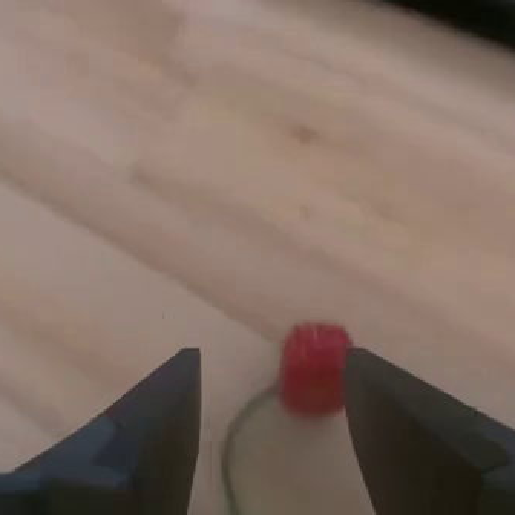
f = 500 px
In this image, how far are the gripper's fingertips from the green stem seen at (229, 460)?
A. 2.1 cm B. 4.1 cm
B
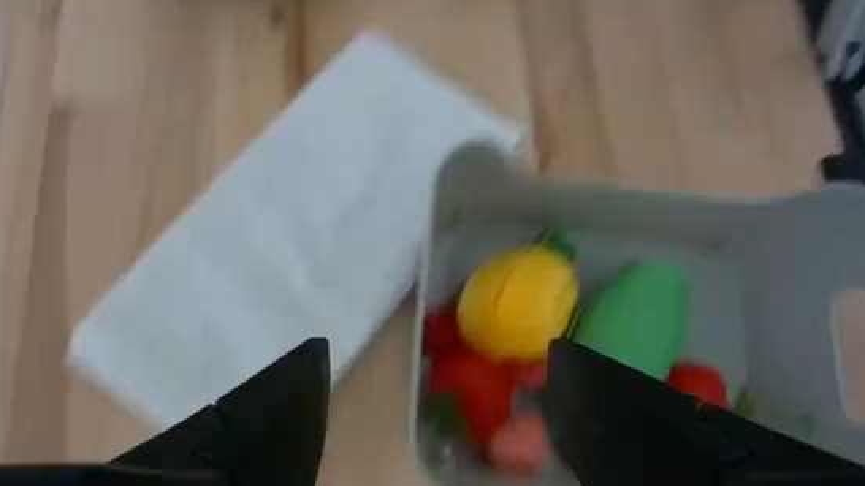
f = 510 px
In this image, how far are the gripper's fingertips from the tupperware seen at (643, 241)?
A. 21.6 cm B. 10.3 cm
A
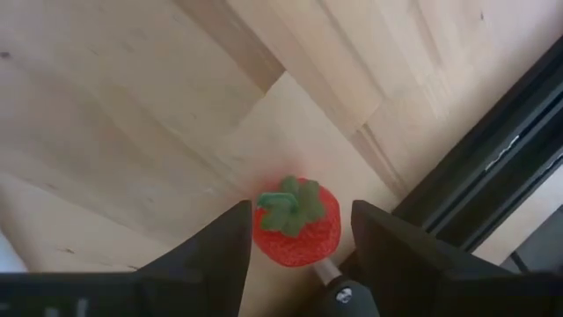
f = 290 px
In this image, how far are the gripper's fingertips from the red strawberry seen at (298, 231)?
1.0 cm
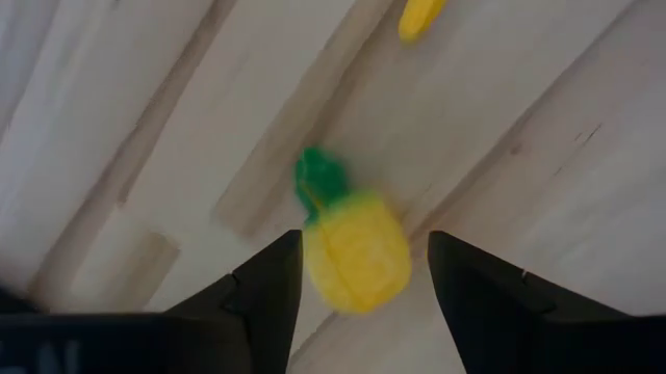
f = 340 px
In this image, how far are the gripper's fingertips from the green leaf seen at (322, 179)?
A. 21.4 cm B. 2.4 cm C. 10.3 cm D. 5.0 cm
D
